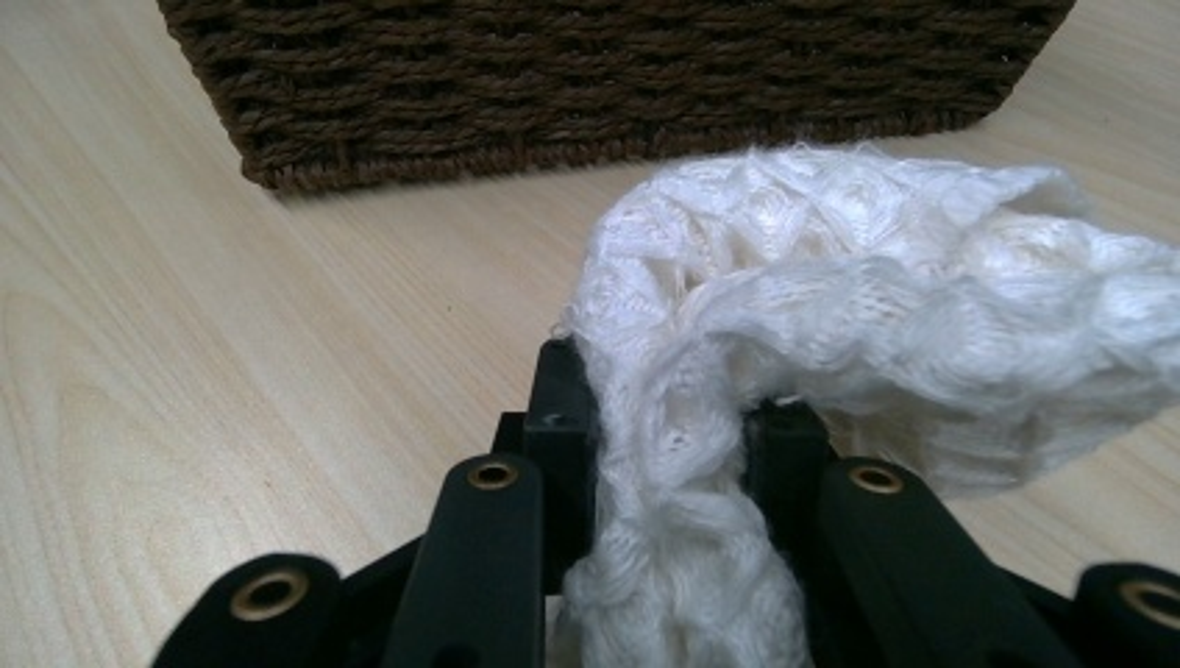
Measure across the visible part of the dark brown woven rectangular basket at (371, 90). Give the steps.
True span: about 25.8 cm
Opposite edges: (210, 94), (1006, 94)
Span in pixels = 1006 - 210 = 796 px
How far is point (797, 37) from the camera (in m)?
0.18
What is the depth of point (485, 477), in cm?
7.2
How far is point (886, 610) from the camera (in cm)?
5.2
